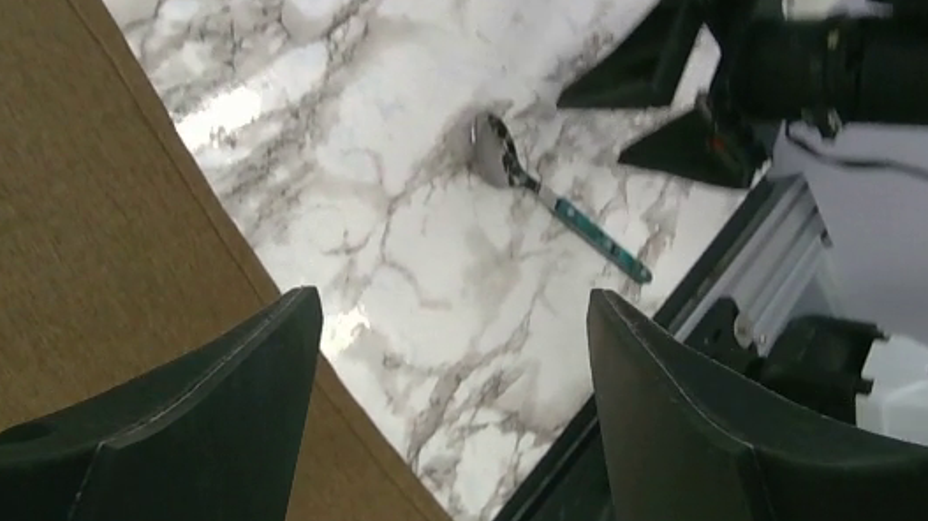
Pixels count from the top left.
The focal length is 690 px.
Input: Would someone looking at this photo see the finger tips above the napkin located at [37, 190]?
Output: No.
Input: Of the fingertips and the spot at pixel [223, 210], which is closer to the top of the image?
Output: The spot at pixel [223, 210].
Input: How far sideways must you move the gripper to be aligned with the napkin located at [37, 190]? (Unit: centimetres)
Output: Left 18.7 cm.
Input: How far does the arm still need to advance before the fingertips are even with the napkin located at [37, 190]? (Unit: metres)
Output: 0.119 m.
